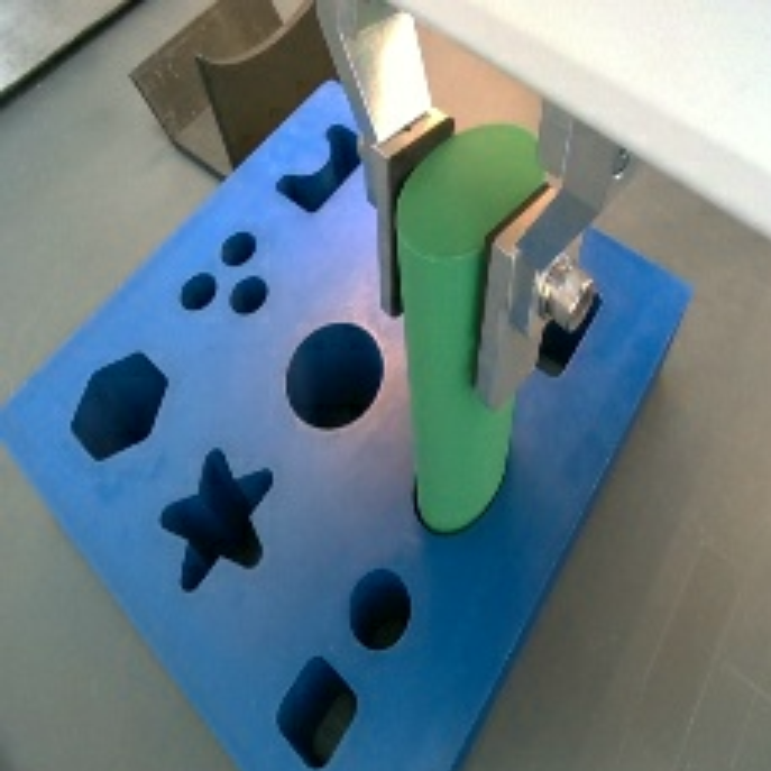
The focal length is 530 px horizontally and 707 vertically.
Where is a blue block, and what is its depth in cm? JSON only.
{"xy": [348, 658], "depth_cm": 18.5}
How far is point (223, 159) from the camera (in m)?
0.36
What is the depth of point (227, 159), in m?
0.36
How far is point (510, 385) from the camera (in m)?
0.14
